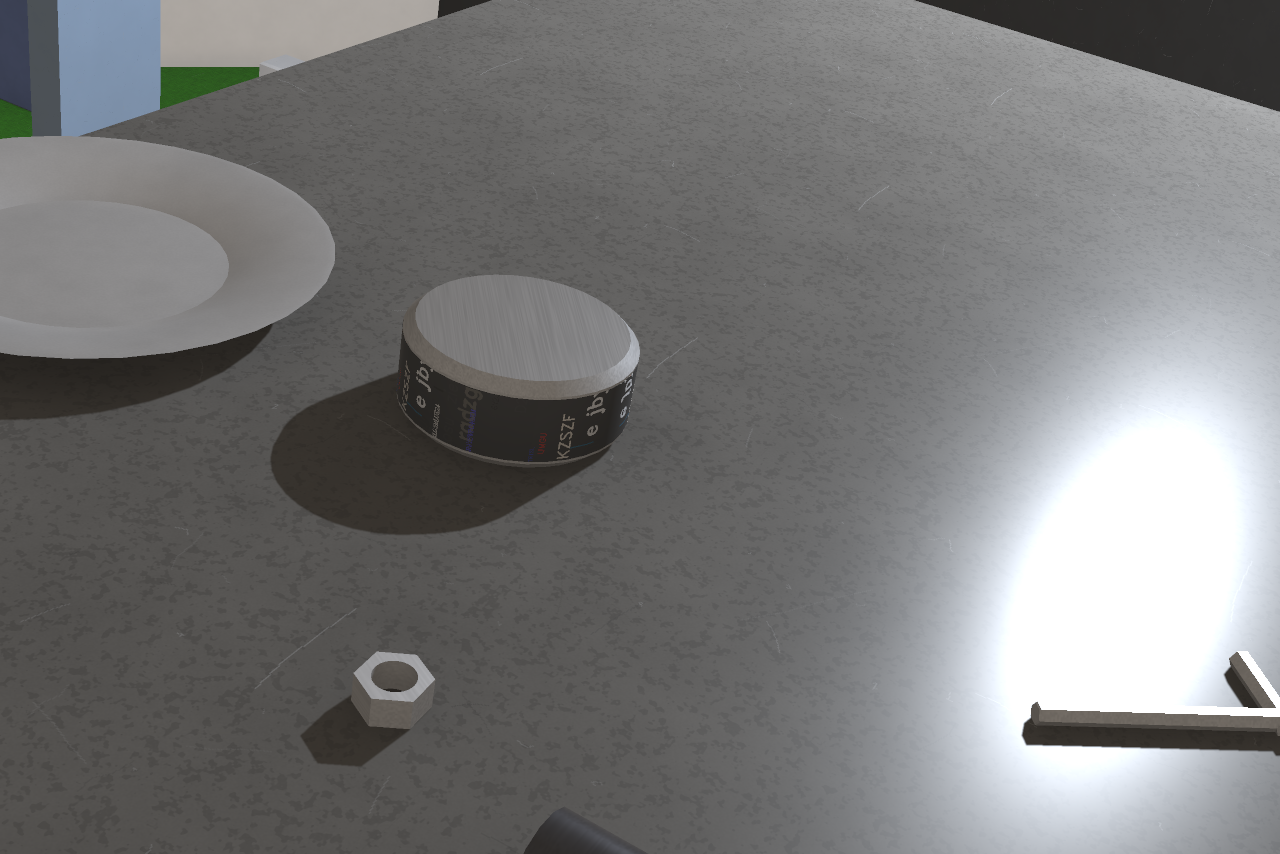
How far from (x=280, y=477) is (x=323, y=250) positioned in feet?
0.460

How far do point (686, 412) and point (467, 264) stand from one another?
134 millimetres

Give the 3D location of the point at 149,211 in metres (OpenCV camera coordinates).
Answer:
(-0.204, -0.090, 0.651)

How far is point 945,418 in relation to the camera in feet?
2.039

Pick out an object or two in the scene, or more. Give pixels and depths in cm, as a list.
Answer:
- nut (392, 677): 43.5 cm

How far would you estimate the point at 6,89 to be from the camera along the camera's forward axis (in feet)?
9.841

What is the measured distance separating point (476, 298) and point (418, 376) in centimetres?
4.5

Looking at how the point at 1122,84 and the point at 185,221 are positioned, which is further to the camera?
the point at 1122,84

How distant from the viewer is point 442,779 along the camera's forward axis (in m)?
0.411

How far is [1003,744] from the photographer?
1.508 feet

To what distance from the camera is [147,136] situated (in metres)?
0.723

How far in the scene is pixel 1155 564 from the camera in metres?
0.556

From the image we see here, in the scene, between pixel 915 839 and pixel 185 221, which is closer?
pixel 915 839

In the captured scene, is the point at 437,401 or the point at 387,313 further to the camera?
the point at 387,313

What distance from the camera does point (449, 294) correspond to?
22.27 inches

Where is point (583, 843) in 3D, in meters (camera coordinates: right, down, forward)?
(-0.013, 0.097, 0.365)

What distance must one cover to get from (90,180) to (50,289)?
9.0cm

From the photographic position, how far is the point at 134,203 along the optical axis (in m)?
0.653
